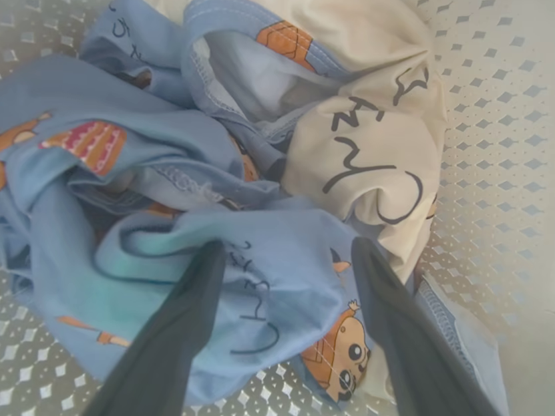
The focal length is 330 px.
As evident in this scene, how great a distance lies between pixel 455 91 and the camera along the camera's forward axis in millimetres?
192

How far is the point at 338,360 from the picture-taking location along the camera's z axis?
20.5cm

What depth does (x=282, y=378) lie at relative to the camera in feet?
0.681

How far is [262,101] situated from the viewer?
17.1 cm

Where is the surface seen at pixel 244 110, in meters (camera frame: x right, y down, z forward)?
(-0.017, -0.051, 0.172)

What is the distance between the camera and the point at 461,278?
0.741 ft

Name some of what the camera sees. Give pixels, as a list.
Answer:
- blue garment [70,223]
- cream garment [365,137]

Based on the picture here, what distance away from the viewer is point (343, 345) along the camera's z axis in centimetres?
20.7

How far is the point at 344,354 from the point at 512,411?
9.2 centimetres

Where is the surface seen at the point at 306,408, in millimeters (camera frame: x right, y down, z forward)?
(17, 117, 194)

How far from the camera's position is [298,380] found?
20.8 cm

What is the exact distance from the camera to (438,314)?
0.199 metres
